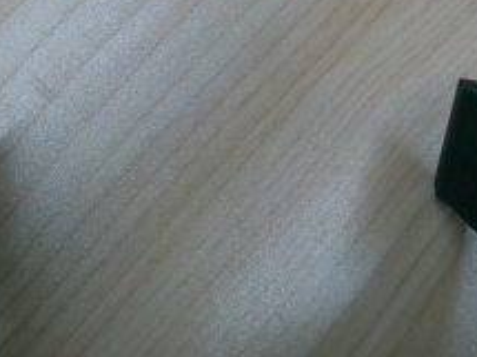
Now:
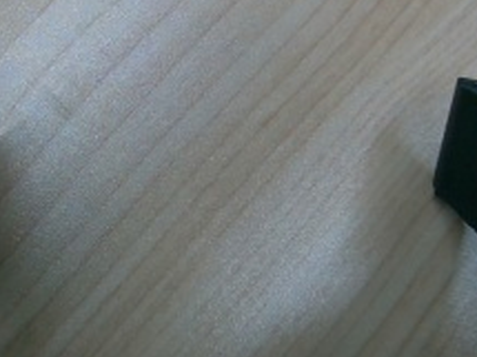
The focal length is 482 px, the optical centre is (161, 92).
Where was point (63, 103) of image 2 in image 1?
[47, 85]
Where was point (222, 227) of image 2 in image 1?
[204, 202]
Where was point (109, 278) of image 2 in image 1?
[93, 253]
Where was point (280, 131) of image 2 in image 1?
[260, 110]
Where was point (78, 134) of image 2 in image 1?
[62, 115]
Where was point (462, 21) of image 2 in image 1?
[438, 0]
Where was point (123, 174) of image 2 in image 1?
[106, 153]
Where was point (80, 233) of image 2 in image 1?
[64, 211]
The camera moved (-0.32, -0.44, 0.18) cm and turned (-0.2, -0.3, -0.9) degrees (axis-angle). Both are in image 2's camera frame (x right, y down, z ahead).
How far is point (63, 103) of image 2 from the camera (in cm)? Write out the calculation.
Match in image 1: (47, 85)
Lens distortion: small
Without the rotation = (47, 85) rotated by (0.2, 0.3, 0.9) degrees = (50, 82)
Disparity in y = 82 - 103 = -21 px
Pixels from centre = 82 - 92 = -10 px
Depth = (focal length · move down - pixels from centre · move ahead) / disparity = (482 · (-0.44) - (-10) · 0.18) / (-21) = (-212.08 - (-1.8)) / (-21) = -210.28 / (-21) = 10.0 cm
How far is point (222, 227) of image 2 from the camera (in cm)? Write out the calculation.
Match in image 1: (204, 202)
Lens distortion: small
Without the rotation = (204, 202) rotated by (0.2, 0.3, 0.9) degrees = (205, 201)
Disparity in y = 201 - 227 = -26 px
Pixels from centre = 201 - 92 = 109 px
Depth = (focal length · move down - pixels from centre · move ahead) / disparity = (482 · (-0.44) - 109 · 0.18) / (-26) = (-212.08 - 19.62) / (-26) = -231.7 / (-26) = 8.9 cm
